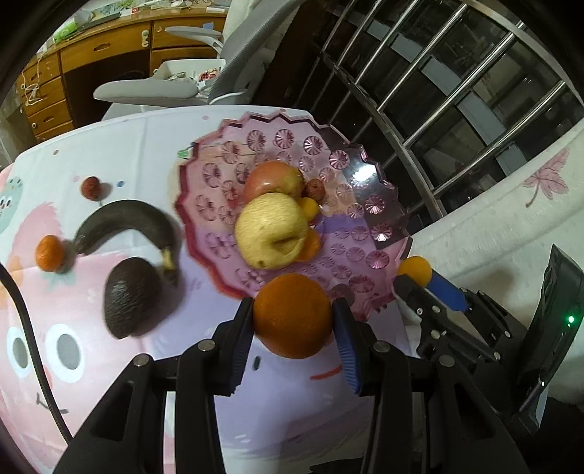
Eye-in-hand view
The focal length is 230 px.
Which is horizontally closer to the left edge of the image, the yellow pear near (x=270, y=226) or the black banana near (x=118, y=216)?
The black banana.

So that the arms' paths don't cross, which object should the right-hand arm in the image handle, the yellow pear near (x=270, y=226) or the black banana near (x=118, y=216)?
The yellow pear.

